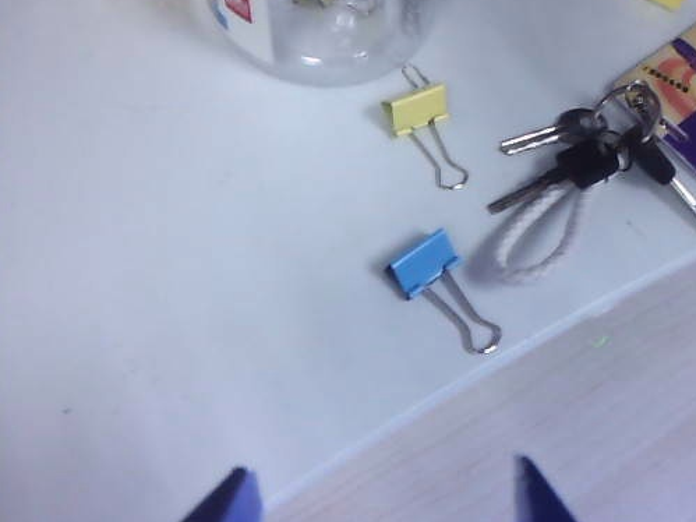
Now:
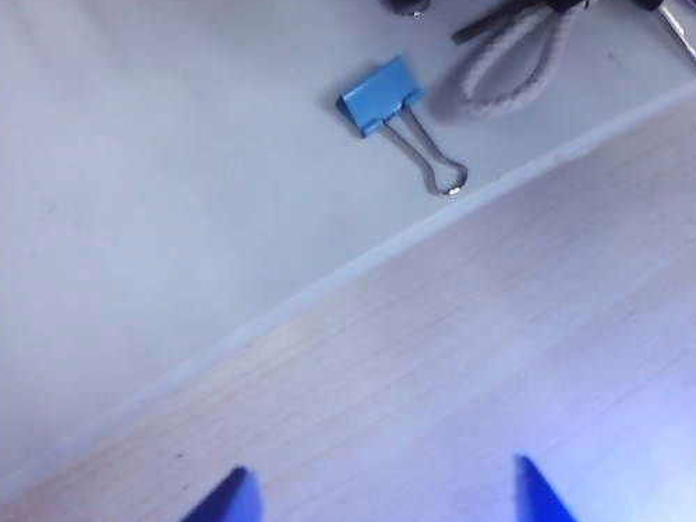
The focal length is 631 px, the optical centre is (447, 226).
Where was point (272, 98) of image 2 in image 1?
[329, 264]
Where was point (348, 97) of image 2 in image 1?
[395, 265]
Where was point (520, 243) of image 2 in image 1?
[548, 389]
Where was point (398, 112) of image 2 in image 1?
[439, 277]
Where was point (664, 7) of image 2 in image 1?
[676, 180]
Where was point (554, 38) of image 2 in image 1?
[578, 213]
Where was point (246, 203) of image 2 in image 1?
[302, 361]
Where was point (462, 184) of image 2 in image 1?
[496, 344]
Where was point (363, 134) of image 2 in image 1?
[408, 297]
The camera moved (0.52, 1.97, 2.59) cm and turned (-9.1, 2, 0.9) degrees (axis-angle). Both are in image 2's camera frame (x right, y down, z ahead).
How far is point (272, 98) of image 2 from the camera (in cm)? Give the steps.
In image 1: (329, 264)
Lens distortion: small
Corrected for the turn = (329, 264) rotated by (9.1, -2, -0.9) degrees = (305, 165)
Shift in y = 165 - 98 = 67 px
Pixels from centre = 165 - 226 = -61 px
Depth = (focal length × move down - pixels from centre × move ahead) / shift = (631 × 1.97 - (-61) × 2.59) / 67 = (1243.07 - (-157.99)) / 67 = 1401.06 / 67 = 20.9 cm
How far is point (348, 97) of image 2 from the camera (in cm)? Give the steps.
In image 1: (395, 265)
Lens distortion: small
Corrected for the turn = (395, 265) rotated by (9.1, -2, -0.9) degrees = (372, 165)
Shift in y = 165 - 97 = 68 px
Pixels from centre = 165 - 226 = -61 px
Depth = (focal length × move down - pixels from centre × move ahead) / shift = (631 × 1.97 - (-61) × 2.59) / 68 = (1243.07 - (-157.99)) / 68 = 1401.06 / 68 = 20.6 cm
